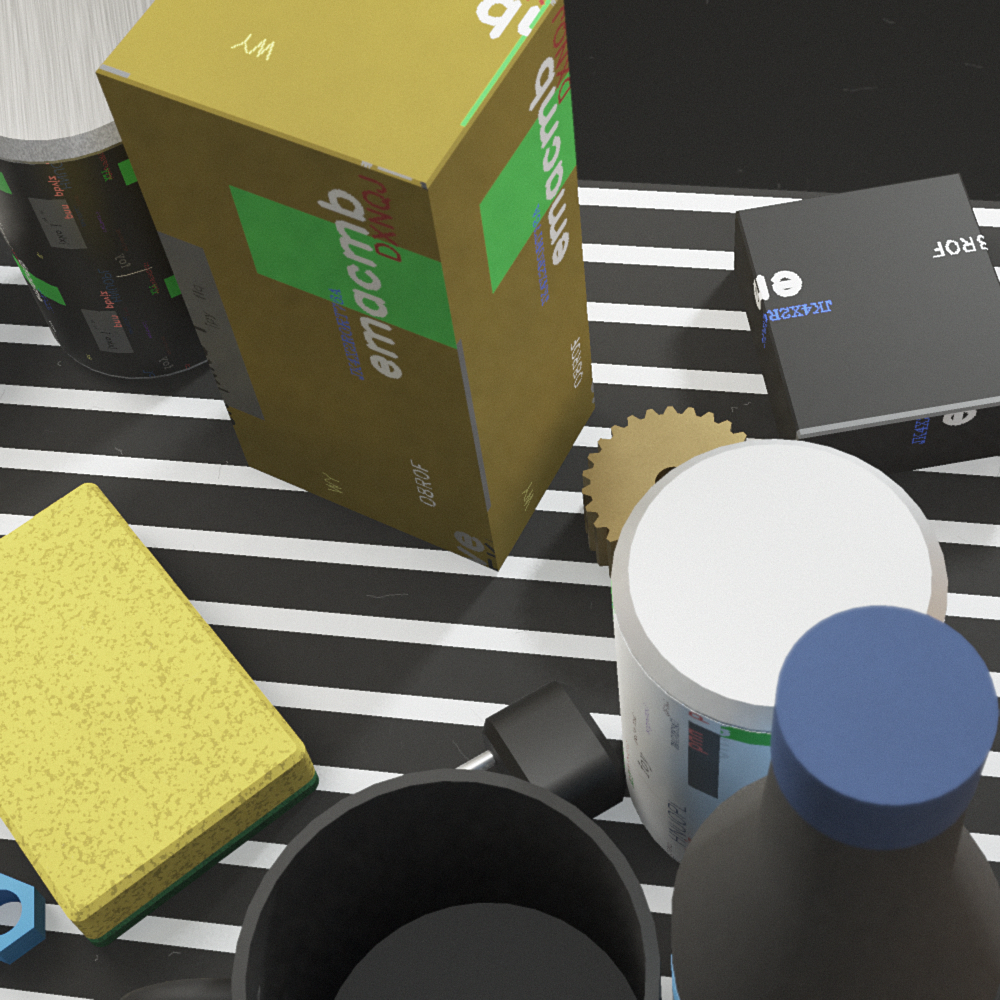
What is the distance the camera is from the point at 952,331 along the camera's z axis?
1.706 ft

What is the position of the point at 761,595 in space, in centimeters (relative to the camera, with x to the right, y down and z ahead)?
(5.7, 2.1, 39.0)

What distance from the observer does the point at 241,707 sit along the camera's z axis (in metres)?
0.483

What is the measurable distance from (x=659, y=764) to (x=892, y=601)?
2.87 inches

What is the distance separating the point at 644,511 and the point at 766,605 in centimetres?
3.6

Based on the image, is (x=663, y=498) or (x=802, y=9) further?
(x=802, y=9)

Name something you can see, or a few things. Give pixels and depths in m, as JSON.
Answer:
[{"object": "box", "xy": [374, 243], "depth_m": 0.409}, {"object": "charger", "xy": [554, 749], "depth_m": 0.468}]

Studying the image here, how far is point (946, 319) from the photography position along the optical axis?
522 mm

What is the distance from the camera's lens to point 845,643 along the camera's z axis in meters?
0.250

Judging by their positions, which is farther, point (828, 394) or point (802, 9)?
point (802, 9)

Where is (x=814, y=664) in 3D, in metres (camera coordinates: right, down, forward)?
(0.044, 0.023, 0.248)

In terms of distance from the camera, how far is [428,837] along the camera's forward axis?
427mm

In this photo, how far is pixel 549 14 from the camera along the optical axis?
406mm

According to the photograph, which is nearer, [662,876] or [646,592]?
[646,592]

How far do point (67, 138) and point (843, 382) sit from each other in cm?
22.7

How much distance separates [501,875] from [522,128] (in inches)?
7.26

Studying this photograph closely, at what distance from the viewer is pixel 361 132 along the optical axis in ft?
1.280

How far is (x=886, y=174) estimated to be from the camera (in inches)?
60.22
